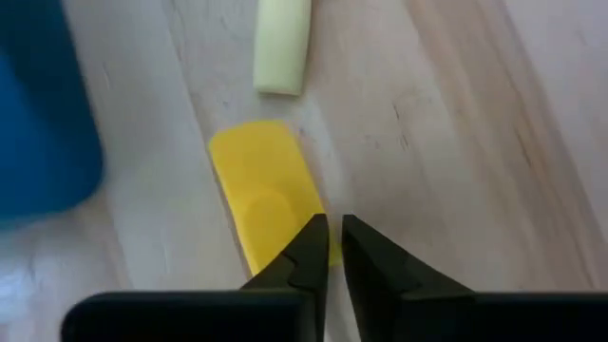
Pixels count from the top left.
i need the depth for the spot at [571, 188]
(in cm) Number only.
11.0
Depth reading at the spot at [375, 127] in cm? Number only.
11.6
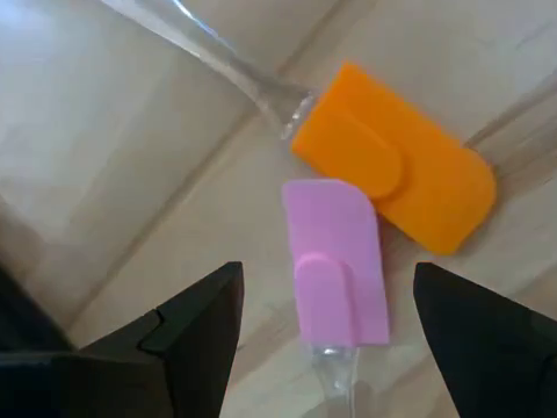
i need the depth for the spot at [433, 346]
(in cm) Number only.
9.3
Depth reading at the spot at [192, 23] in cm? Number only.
13.0
